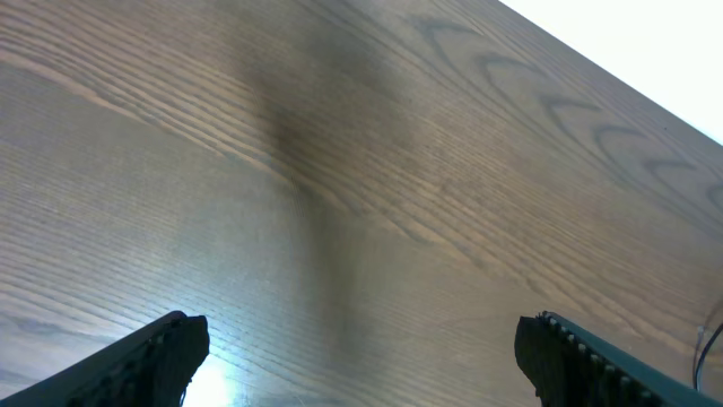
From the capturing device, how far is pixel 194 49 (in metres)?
0.37

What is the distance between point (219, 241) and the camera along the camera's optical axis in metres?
0.35

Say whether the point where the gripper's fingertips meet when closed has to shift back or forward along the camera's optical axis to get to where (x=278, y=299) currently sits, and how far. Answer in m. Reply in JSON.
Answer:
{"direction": "forward", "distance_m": 0.269}

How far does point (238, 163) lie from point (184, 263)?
109 mm

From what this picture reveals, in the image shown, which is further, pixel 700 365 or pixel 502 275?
pixel 700 365

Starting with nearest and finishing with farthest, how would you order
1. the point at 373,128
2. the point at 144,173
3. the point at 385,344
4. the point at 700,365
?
the point at 144,173 < the point at 385,344 < the point at 373,128 < the point at 700,365

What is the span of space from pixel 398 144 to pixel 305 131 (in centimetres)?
10.7

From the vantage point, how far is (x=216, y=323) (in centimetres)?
34.4

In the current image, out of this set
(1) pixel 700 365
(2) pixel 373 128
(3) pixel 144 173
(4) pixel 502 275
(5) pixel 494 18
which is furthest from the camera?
(1) pixel 700 365

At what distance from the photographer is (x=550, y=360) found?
0.09 meters

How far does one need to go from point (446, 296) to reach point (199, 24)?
0.40 meters

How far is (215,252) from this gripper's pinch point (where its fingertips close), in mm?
294

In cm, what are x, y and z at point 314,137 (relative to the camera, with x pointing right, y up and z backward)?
(-5.4, 7.2, -39.6)

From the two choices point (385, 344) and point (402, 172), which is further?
point (402, 172)

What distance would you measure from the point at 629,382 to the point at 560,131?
0.51m

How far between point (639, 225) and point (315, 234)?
1.541 ft

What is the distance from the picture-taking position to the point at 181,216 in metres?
0.35

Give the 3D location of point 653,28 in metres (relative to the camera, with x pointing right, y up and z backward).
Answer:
(0.365, 0.222, -0.459)

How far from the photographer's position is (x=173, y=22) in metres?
0.37

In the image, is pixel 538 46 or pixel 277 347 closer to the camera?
pixel 277 347

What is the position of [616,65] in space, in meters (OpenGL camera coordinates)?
(0.366, 0.203, -0.529)

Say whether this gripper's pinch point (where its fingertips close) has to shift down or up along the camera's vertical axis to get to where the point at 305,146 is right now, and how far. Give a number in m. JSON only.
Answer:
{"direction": "up", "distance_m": 0.095}

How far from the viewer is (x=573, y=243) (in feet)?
1.59

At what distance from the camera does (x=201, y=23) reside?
0.38 meters

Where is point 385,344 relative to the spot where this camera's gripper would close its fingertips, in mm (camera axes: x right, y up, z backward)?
(24, -116, -296)

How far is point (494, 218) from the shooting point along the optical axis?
45.1 cm

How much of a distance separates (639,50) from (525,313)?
1.277 feet
